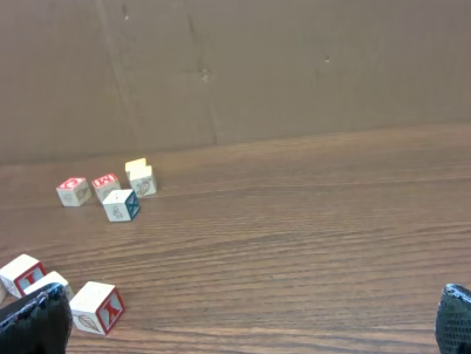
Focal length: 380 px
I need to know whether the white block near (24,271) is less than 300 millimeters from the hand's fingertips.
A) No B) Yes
A

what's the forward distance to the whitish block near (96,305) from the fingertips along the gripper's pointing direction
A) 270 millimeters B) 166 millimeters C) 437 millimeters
B

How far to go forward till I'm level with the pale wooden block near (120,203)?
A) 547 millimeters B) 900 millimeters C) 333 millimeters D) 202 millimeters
C

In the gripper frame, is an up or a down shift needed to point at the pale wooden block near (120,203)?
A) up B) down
B

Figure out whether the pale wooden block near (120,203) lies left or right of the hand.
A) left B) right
A

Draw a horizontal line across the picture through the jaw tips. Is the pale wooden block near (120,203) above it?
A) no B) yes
B

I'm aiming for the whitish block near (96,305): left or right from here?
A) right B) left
B

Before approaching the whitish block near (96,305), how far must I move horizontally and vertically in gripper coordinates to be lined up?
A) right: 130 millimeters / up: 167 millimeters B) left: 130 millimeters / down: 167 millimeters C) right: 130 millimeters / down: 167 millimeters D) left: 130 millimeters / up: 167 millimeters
B

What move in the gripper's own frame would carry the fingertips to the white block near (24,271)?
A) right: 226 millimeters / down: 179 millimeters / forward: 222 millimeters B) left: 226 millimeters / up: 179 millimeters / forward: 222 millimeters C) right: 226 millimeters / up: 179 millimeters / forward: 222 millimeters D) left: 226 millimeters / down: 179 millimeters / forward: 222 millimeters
D

